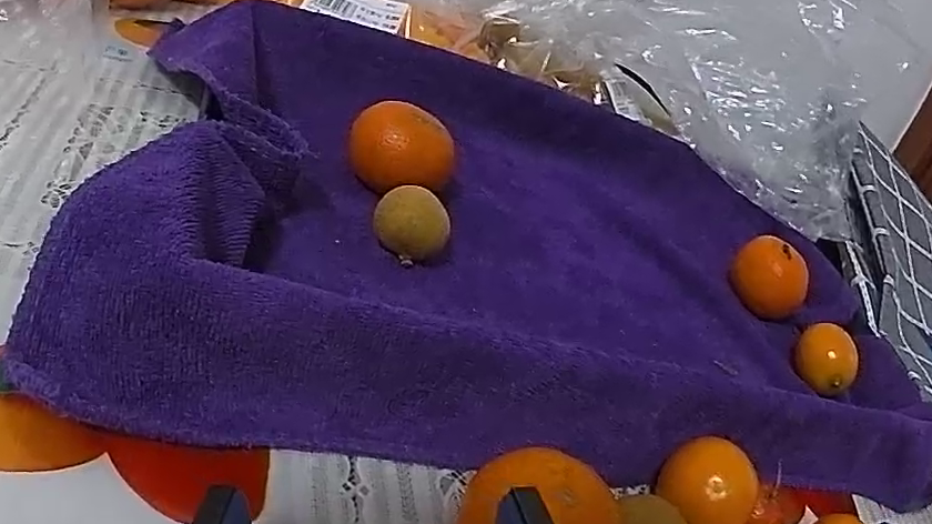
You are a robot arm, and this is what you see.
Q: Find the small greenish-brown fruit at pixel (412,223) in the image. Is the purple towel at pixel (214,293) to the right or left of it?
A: left
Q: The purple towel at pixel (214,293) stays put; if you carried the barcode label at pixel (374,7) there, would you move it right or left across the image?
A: left
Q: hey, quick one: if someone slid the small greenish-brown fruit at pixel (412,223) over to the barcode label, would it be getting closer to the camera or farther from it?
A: farther
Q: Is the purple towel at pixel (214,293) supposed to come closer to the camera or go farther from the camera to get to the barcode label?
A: farther
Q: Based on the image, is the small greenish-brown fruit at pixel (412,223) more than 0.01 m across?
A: yes
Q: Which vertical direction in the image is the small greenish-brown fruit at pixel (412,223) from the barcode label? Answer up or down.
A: down
